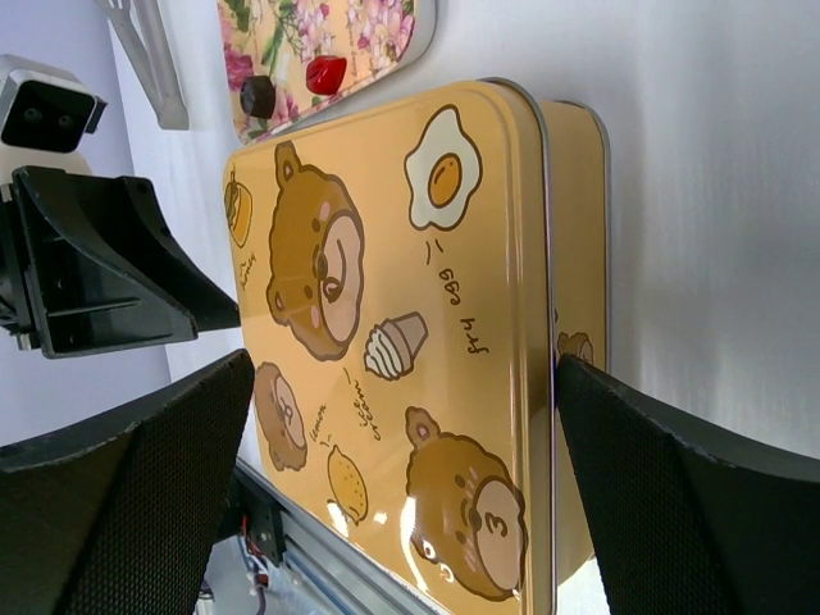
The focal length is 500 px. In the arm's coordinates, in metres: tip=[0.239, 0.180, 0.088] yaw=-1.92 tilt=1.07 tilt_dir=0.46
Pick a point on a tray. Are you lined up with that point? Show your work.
Tray: at (414, 301)
Spot straight below the gripper: (439, 358)
Gap right in the picture ≈ -0.011 m
Gap up in the picture ≈ 0.016 m
Picture right, in the arm's axes = (cos(yaw), sin(yaw)) = (cos(-1.92), sin(-1.92)) = (-0.342, -0.940)
Picture up, in the arm's axes = (-sin(yaw), cos(yaw)) = (0.940, -0.342)
Move = gap right × picture right + gap up × picture up = -0.011 × (-0.342, -0.940) + 0.016 × (0.940, -0.342) = (0.019, 0.005) m
Goal = tip + move = (0.239, 0.180) + (0.019, 0.005) = (0.258, 0.185) m
Distance to move = √(0.019² + 0.005²) = 0.01965 m
Lined up (within 0.02 m)? 0.01965 < 0.02, so yes
